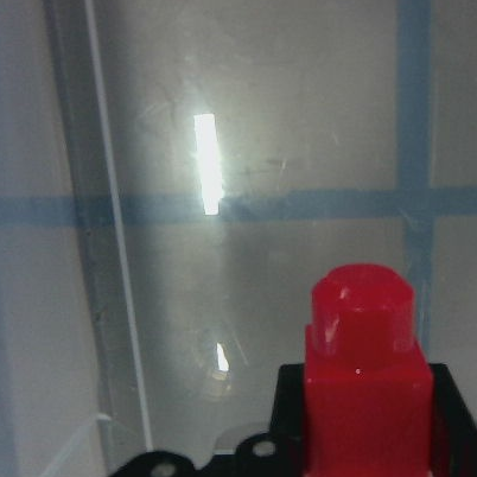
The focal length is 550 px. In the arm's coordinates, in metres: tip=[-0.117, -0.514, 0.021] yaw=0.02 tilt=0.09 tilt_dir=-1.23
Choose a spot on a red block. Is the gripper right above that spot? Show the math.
Red block: pixel (368, 381)
Going straight down, the gripper lands at: (362, 397)
Error right in the image ≈ -0.002 m
Error up in the image ≈ 0.021 m
Image right, in the arm's axes = (cos(yaw), sin(yaw)) = (cos(0.02), sin(0.02)) = (1.000, 0.020)
Image up, in the arm's axes = (-sin(yaw), cos(yaw)) = (-0.020, 1.000)
Move = error right * image right + error up * image up = -0.002 * (1.000, 0.020) + 0.021 * (-0.020, 1.000) = (-0.002, 0.021) m
Goal = tip + move = (-0.117, -0.514) + (-0.002, 0.021) = (-0.119, -0.493) m
Length of the move = sqrt((-0.002)^2 + 0.021^2) = 0.021 m
Lined up (within 0.02 m)? 0.021 >= 0.02, so no
